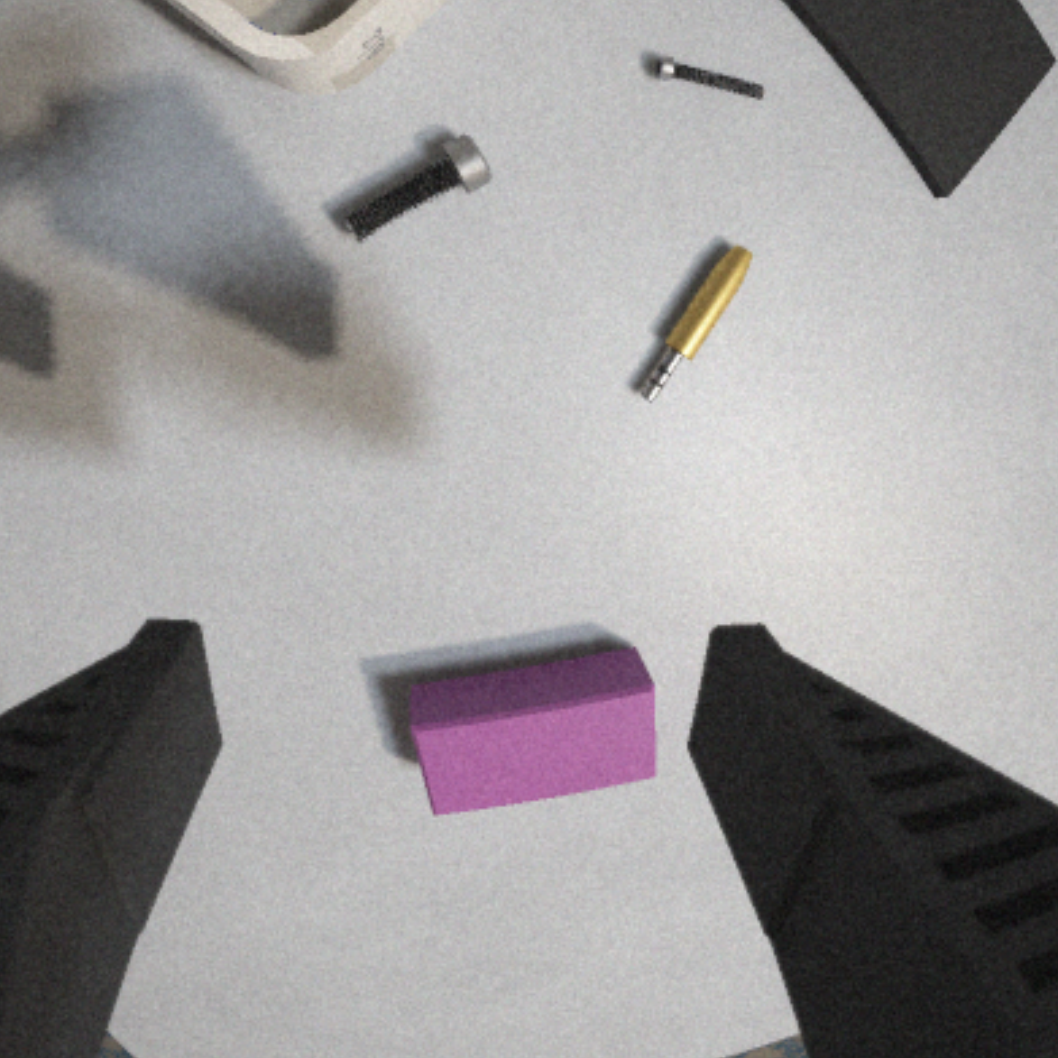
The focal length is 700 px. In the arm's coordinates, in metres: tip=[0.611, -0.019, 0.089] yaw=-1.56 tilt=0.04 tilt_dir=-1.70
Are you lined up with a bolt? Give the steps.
Bolt: pixel (431, 182)
Where the gripper would land: (443, 482)
Gap right in the image ≈ -0.003 m
Gap up in the image ≈ 0.070 m
Image right, in the arm's axes = (cos(yaw), sin(yaw)) = (cos(-1.56), sin(-1.56)) = (0.011, -1.000)
Image up, in the arm's axes = (-sin(yaw), cos(yaw)) = (1.000, 0.011)
Move = gap right * image right + gap up * image up = -0.003 * (0.011, -1.000) + 0.070 * (1.000, 0.011) = (0.070, 0.004) m
Goal = tip + move = (0.611, -0.019) + (0.070, 0.004) = (0.681, -0.015) m
Distance to move = sqrt(0.070^2 + 0.004^2) = 0.070 m
Lined up (within 0.02 m)? 0.070 >= 0.02, so no
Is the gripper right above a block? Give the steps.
Block: pixel (534, 731)
Where the gripper would land: (443, 482)
Gap right in the image ≈ 0.023 m
Gap up in the image ≈ -0.059 m
Image right, in the arm's axes = (cos(yaw), sin(yaw)) = (cos(-1.56), sin(-1.56)) = (0.011, -1.000)
Image up, in the arm's axes = (-sin(yaw), cos(yaw)) = (1.000, 0.011)
Move = gap right * image right + gap up * image up = 0.023 * (0.011, -1.000) + (-0.059) * (1.000, 0.011) = (-0.059, -0.024) m
Goal = tip + move = (0.611, -0.019) + (-0.059, -0.024) = (0.552, -0.043) m
Distance to move = sqrt((-0.059)^2 + (-0.024)^2) = 0.064 m
Lined up (within 0.02 m)? 0.064 >= 0.02, so no
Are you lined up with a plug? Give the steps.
Plug: pixel (702, 315)
Where the gripper would land: (443, 482)
Gap right in the image ≈ 0.059 m
Gap up in the image ≈ 0.043 m
Image right, in the arm's axes = (cos(yaw), sin(yaw)) = (cos(-1.56), sin(-1.56)) = (0.011, -1.000)
Image up, in the arm's axes = (-sin(yaw), cos(yaw)) = (1.000, 0.011)
Move = gap right * image right + gap up * image up = 0.059 * (0.011, -1.000) + 0.043 * (1.000, 0.011) = (0.044, -0.059) m
Goal = tip + move = (0.611, -0.019) + (0.044, -0.059) = (0.655, -0.078) m
Distance to move = sqrt(0.044^2 + (-0.059)^2) = 0.074 m
Lined up (within 0.02 m)? 0.074 >= 0.02, so no
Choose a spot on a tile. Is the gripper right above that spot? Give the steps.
Tile: pixel (918, 25)
Where the gripper would land: (443, 482)
Gap right in the image ≈ 0.124 m
Gap up in the image ≈ 0.129 m
Image right, in the arm's axes = (cos(yaw), sin(yaw)) = (cos(-1.56), sin(-1.56)) = (0.011, -1.000)
Image up, in the arm's axes = (-sin(yaw), cos(yaw)) = (1.000, 0.011)
Move = gap right * image right + gap up * image up = 0.124 * (0.011, -1.000) + 0.129 * (1.000, 0.011) = (0.130, -0.123) m
Goal = tip + move = (0.611, -0.019) + (0.130, -0.123) = (0.741, -0.142) m
Distance to move = sqrt(0.130^2 + (-0.123)^2) = 0.179 m
Lined up (within 0.02 m)? 0.179 >= 0.02, so no
